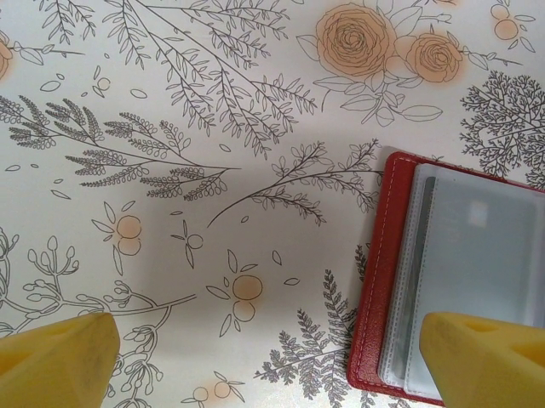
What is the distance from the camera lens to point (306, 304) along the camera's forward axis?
0.14 meters

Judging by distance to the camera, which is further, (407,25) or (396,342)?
(407,25)

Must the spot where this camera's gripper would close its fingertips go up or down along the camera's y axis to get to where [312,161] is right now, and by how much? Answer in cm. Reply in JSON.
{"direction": "up", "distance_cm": 5.4}

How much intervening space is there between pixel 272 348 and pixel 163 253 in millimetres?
62

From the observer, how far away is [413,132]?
0.521 ft

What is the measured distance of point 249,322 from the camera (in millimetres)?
143

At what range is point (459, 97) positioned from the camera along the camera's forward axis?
163mm

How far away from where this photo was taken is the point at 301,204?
0.495 feet

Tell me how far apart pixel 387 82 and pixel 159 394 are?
0.17 metres

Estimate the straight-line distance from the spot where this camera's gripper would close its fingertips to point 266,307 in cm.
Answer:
5.2

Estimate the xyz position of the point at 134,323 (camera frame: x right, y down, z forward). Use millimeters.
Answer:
(-60, 50, 140)

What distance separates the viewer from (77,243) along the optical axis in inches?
5.60

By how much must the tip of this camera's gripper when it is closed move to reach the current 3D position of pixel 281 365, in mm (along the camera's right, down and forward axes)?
(1, 35, 48)

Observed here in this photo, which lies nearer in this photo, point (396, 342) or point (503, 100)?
point (396, 342)

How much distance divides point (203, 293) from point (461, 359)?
10.0 cm

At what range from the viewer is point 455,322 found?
0.273 ft

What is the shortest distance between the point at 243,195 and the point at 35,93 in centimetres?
10.5

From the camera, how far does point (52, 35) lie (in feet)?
0.50

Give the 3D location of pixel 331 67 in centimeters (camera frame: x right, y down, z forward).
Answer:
(2.7, -6.7, 16.0)

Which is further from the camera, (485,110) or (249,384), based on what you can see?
(485,110)

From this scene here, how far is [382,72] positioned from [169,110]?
104 millimetres

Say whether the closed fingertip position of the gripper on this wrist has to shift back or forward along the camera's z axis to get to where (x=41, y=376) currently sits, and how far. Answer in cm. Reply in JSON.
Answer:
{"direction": "back", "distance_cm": 2.9}

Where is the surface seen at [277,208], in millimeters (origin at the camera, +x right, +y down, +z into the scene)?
(1, 2, 150)

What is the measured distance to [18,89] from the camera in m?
0.15

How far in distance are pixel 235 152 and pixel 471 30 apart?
0.14 m
